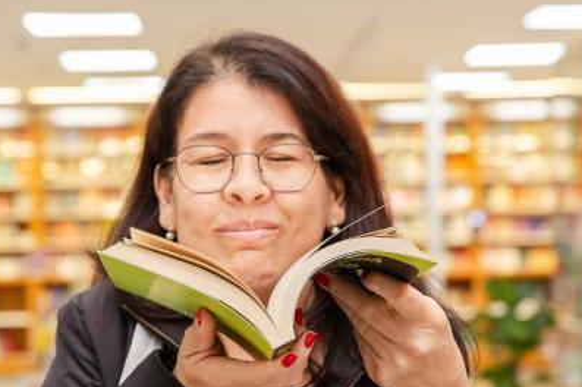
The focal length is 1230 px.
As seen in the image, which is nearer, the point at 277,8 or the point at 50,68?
the point at 277,8

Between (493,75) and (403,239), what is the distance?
404 inches

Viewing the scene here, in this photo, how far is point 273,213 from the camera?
128 centimetres

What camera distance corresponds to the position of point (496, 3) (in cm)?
745

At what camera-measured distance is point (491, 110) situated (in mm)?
12592

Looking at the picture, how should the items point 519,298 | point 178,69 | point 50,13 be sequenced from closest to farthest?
point 178,69
point 519,298
point 50,13

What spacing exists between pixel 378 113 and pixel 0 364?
15.2 feet

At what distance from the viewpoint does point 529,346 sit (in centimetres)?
592

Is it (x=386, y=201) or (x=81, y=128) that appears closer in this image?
(x=386, y=201)

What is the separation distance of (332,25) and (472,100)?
4.74 metres

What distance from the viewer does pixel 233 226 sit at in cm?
127

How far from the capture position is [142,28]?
26.3ft

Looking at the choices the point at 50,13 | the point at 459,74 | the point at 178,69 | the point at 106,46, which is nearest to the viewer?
the point at 178,69

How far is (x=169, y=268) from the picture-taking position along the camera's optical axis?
1.07 metres

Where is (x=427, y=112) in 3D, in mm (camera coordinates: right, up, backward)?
(919, 547, -8419)

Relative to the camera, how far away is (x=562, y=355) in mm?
6338

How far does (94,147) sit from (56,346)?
448 inches

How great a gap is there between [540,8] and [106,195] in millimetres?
6213

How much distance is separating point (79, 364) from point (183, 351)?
8.2 inches

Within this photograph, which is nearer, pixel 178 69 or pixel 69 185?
pixel 178 69

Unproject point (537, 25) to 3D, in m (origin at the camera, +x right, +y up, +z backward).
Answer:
(1.62, 1.11, -8.30)

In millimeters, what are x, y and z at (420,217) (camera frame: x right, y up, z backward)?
(1287, -245, -12376)

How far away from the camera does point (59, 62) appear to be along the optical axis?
9.71 meters
